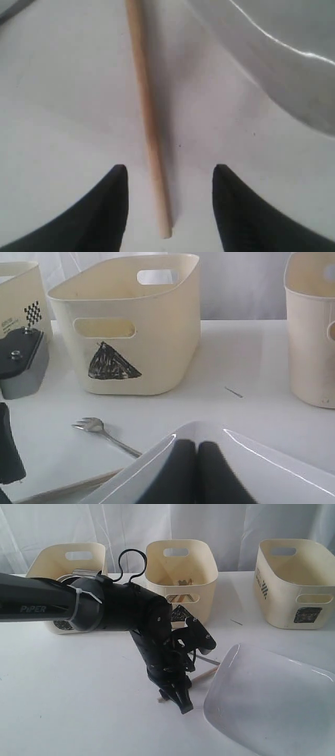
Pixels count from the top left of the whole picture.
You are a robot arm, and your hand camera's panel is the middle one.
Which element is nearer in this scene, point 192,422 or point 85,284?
point 192,422

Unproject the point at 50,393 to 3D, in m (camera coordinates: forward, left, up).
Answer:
(0.607, 0.183, -0.024)

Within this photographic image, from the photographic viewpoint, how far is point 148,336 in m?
0.49

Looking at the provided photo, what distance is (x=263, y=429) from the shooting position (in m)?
0.45

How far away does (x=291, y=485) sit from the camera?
34.7 centimetres

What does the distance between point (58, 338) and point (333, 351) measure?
58.3 centimetres

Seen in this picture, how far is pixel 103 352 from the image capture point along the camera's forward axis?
1.701 feet

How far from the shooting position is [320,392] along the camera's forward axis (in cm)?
45.4

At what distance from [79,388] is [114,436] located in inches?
6.18

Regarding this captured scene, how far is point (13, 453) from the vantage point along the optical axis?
30.5cm

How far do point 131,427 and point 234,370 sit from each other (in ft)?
0.64

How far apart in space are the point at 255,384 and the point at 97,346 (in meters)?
0.23

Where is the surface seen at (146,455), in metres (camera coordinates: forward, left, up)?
(0.401, 0.022, -0.082)

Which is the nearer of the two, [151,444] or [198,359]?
[151,444]

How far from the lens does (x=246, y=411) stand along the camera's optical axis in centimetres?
48.5

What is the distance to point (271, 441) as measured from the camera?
0.43 meters

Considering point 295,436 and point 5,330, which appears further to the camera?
point 5,330
